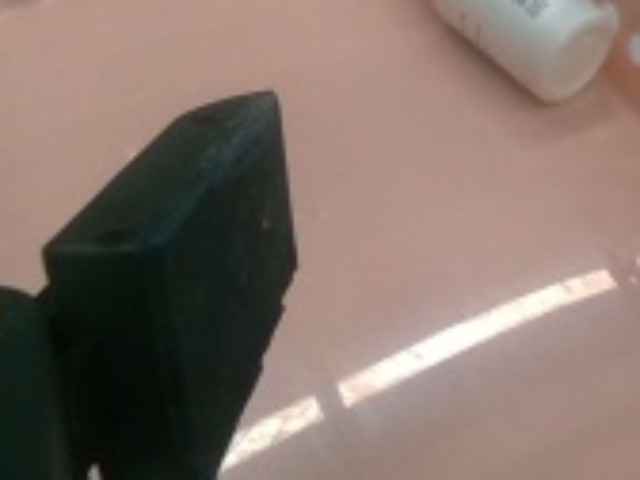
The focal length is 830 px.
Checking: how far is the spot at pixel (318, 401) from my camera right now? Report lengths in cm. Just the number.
19.1

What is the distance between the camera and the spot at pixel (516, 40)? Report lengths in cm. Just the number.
22.2

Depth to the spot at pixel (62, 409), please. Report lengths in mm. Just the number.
72

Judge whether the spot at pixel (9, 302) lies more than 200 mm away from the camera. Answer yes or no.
No.

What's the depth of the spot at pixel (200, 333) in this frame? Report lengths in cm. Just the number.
8.5

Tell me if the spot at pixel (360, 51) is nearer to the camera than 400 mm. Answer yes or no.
Yes.

